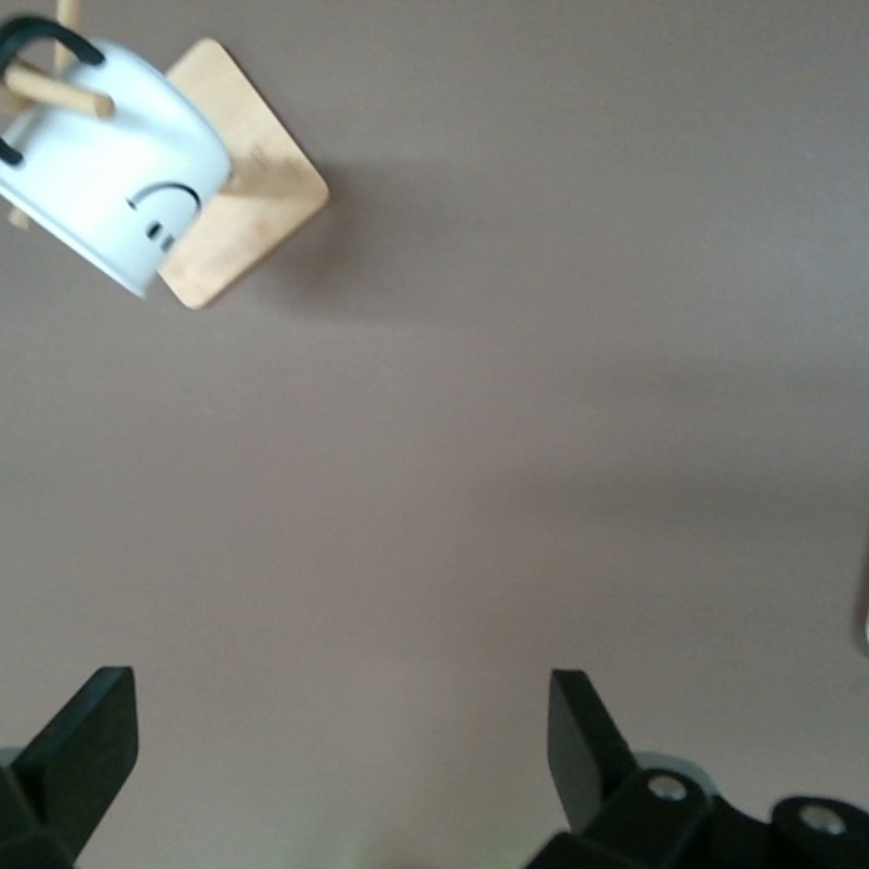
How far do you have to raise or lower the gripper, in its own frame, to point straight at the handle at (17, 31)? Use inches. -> up: 8.5
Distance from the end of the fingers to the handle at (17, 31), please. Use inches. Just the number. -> 11.4
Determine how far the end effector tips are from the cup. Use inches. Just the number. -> 10.0
